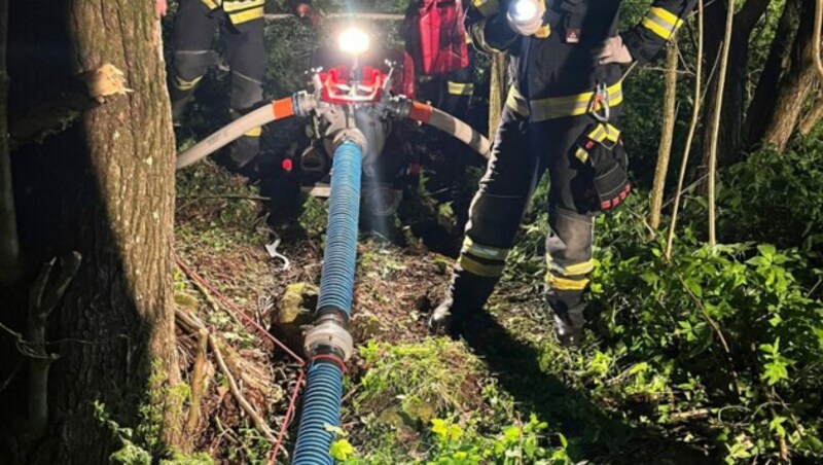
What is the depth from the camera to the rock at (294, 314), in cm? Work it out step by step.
Opposite edges: (307, 282), (285, 343)
Real span parallel to the image plane ≈ 31.3 cm
Apparent span = √((307 − 285)² + (343 − 282)²) = 65 px
Focal length ≈ 740 px
Depth = focal length × real span ÷ apparent span = 740 × 31.3 ÷ 65 = 356.3 cm
